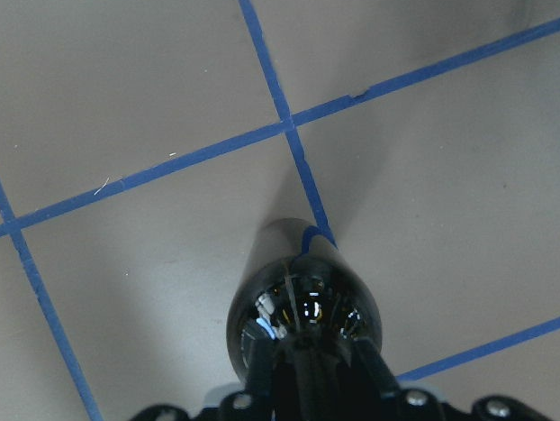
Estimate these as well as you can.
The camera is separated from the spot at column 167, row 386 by 36 cm.
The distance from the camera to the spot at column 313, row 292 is 18 cm.
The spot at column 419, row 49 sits 33 cm from the camera.
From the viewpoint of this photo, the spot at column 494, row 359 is 36 cm away.
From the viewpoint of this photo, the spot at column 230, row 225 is 34 cm away.
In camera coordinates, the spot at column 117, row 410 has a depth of 36 cm.
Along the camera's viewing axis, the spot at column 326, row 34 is 33 cm out.
